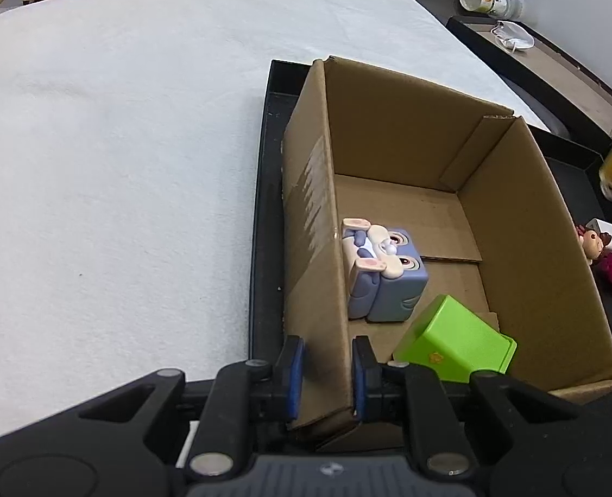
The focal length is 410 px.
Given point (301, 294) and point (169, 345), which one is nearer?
point (301, 294)

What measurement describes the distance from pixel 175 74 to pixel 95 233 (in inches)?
7.19

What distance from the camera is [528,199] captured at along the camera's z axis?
9.40 inches

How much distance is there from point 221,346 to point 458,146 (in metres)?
0.212

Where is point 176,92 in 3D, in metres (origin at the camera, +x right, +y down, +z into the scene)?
(-0.114, -0.135, 0.323)

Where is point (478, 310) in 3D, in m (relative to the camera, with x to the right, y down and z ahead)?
(0.119, 0.043, 0.262)

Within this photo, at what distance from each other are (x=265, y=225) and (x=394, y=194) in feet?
0.341

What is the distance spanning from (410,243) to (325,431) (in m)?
0.122

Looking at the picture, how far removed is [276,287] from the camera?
9.35 inches

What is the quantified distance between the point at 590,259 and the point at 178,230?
0.358 m

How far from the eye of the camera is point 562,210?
20.8cm

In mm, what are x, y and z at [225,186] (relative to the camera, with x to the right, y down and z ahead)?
(-56, -43, 278)

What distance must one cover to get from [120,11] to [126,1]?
0.092ft

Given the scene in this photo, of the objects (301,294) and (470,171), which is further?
(470,171)

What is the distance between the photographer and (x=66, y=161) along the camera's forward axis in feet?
0.843

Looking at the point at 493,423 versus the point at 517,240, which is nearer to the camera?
the point at 493,423

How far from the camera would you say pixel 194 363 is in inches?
8.12

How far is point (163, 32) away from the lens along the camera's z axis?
14.70 inches

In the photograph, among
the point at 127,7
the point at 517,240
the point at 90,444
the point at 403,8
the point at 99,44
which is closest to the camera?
the point at 90,444

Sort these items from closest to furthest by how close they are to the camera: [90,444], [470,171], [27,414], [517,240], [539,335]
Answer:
[90,444], [27,414], [539,335], [517,240], [470,171]

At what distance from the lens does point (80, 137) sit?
0.893 ft

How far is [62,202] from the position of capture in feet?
0.782

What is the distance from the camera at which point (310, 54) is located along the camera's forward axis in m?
0.405
